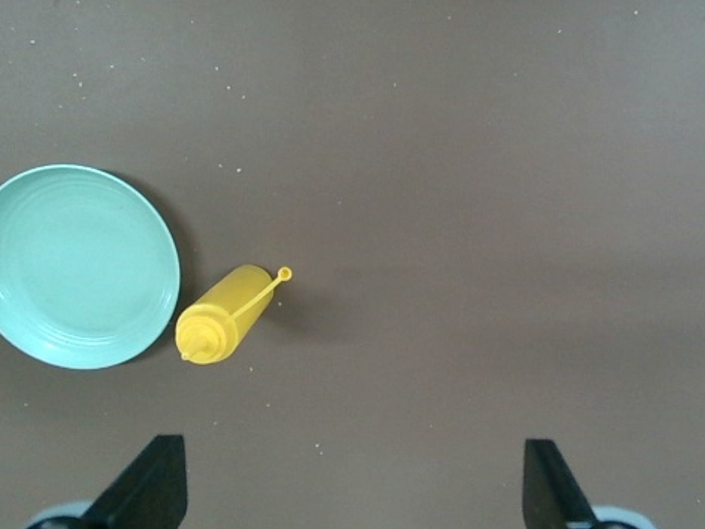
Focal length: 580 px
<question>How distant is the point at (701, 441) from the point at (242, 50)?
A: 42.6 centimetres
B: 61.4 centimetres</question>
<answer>B: 61.4 centimetres</answer>
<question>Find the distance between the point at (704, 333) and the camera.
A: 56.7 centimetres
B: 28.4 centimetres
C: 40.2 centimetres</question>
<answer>A: 56.7 centimetres</answer>
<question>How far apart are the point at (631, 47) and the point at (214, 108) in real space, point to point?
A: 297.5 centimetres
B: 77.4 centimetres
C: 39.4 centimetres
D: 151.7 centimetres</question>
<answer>C: 39.4 centimetres</answer>
